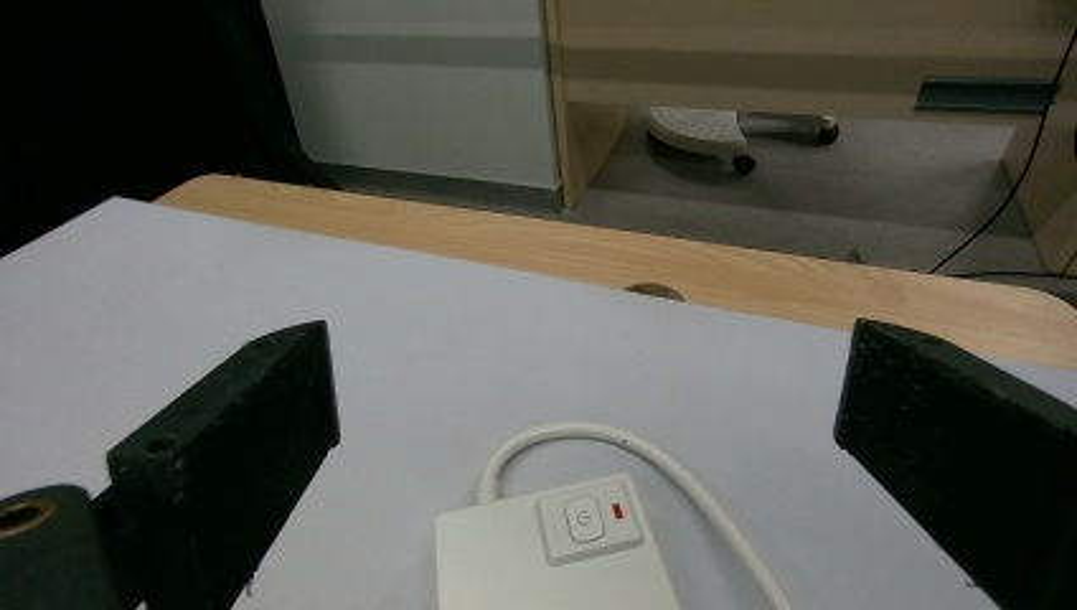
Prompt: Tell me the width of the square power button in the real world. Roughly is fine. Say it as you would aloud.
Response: one inch

